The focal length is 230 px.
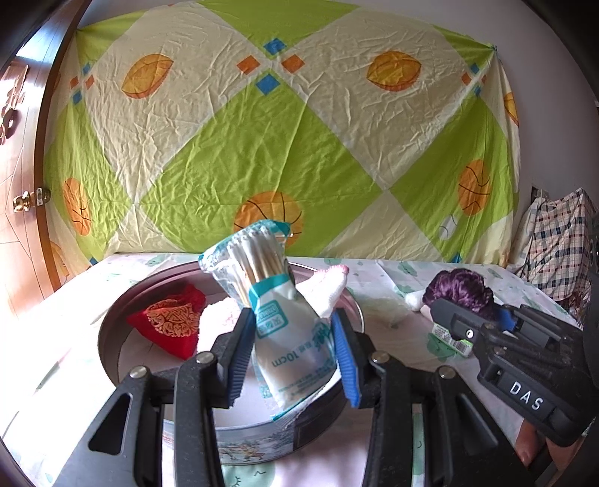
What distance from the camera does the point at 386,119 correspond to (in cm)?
39.4

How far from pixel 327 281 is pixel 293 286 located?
0.372 feet

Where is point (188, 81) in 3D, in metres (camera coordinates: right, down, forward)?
(-0.223, -0.371, 0.341)

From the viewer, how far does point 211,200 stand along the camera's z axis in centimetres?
44.5

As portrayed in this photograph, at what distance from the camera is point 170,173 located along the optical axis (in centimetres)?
41.5

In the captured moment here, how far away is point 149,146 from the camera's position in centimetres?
38.7

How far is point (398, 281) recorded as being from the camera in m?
0.422

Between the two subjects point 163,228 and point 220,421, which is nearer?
point 220,421

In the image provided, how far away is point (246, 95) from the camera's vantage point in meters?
0.367

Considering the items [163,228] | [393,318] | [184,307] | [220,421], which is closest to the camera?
[220,421]

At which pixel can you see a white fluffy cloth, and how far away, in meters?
[221,318], 0.203 meters

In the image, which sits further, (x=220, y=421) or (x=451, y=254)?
(x=451, y=254)

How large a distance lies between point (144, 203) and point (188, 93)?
265 millimetres

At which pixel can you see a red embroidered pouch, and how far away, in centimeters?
[170, 324], 21.4 centimeters

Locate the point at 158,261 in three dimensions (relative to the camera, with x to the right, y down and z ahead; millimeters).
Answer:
(-319, 13, 475)

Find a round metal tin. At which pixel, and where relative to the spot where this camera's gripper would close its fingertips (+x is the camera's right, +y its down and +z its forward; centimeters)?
(112, 330), offset (-18.9, 4.3, 4.5)

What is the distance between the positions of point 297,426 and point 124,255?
0.603 m

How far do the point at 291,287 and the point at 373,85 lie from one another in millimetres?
481

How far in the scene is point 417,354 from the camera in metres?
0.233

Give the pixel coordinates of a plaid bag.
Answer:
[558,247]

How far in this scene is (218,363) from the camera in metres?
0.073

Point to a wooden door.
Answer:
(19, 225)
